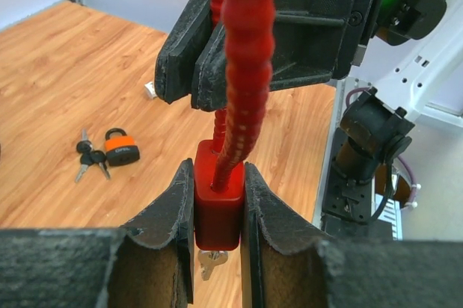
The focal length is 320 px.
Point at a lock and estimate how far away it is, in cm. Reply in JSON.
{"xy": [120, 149], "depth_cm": 46.7}
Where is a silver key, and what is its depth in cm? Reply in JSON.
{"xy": [85, 158], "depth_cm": 47.2}
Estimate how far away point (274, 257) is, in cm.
6.2
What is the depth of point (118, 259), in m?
0.040
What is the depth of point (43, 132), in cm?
49.9
